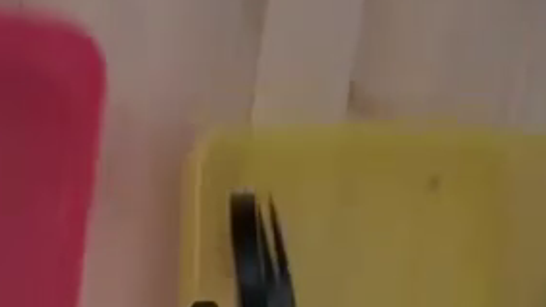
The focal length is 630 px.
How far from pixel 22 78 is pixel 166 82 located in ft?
0.21

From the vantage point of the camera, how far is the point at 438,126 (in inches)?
13.09

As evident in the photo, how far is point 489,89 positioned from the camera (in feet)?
1.12

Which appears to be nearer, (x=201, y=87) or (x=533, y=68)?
(x=201, y=87)

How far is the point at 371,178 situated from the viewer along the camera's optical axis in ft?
1.05

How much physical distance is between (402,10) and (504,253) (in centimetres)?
13.8

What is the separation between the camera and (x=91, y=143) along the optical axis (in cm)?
27.6

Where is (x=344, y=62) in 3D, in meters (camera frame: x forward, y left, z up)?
(0.315, -0.033, 0.043)

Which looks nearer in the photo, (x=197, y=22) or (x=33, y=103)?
(x=33, y=103)

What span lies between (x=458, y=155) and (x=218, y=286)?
14.0 centimetres

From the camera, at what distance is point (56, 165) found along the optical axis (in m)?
0.27

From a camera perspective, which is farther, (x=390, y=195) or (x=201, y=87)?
(x=390, y=195)

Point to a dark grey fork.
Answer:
[259,253]

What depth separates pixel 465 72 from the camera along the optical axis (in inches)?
13.26

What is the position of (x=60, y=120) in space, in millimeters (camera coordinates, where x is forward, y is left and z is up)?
(271, 94, 15)

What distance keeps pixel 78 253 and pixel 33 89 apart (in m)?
0.08

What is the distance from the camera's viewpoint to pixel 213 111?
294 mm

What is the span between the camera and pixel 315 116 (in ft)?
1.02
